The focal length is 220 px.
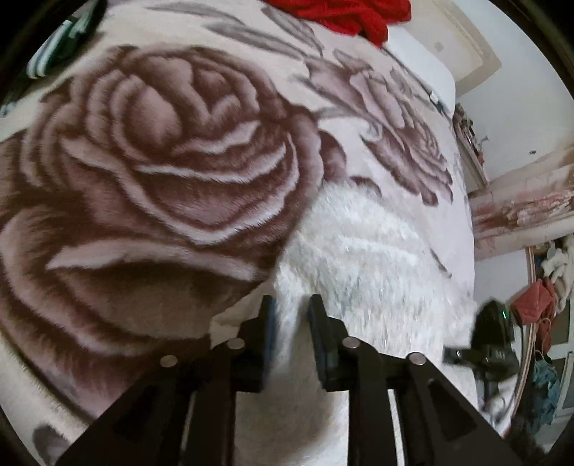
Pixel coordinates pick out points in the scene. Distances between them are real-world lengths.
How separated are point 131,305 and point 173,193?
92 mm

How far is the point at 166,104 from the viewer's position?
162 millimetres

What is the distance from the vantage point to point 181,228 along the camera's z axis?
0.157 meters

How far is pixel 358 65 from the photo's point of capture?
0.382m

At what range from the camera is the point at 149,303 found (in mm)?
134

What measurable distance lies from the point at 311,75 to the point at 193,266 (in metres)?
0.337

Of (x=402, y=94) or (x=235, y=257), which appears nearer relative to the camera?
(x=235, y=257)

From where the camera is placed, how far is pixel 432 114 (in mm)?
565

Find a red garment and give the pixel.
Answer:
[343,16]

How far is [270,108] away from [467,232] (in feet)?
1.923

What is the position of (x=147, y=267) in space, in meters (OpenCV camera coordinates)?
(-0.103, 0.016, 0.138)

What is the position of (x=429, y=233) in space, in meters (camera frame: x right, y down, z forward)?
(0.253, -0.023, 0.343)

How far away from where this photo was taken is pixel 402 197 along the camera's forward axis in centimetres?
31.7

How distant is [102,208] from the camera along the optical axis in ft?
0.408

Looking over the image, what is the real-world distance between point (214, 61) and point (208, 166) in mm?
170

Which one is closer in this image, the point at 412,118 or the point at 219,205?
the point at 219,205

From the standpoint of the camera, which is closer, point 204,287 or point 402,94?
point 204,287

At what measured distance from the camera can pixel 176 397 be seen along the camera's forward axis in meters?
0.052

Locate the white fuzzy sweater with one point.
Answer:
(365,257)
